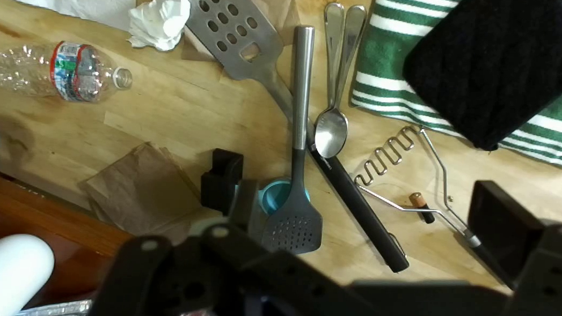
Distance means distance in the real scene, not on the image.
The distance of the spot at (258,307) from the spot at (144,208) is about 611 millimeters.
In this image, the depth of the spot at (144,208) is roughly 664 millimeters.
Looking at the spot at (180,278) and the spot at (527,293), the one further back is the spot at (180,278).
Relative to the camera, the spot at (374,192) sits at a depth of 565 millimeters.
